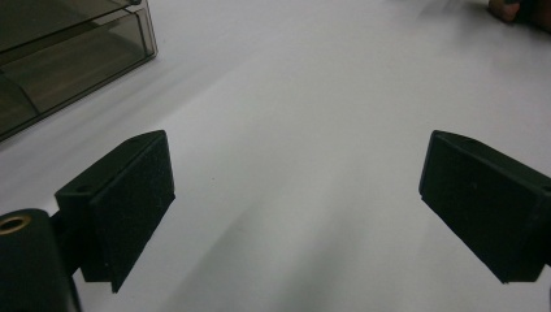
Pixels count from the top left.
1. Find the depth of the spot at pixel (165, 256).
11.6 cm.
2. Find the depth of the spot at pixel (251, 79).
20.6 cm.
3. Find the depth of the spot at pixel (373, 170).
16.5 cm.
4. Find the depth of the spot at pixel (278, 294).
11.3 cm.
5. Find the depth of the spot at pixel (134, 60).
18.1 cm.
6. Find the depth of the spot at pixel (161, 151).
8.7 cm.
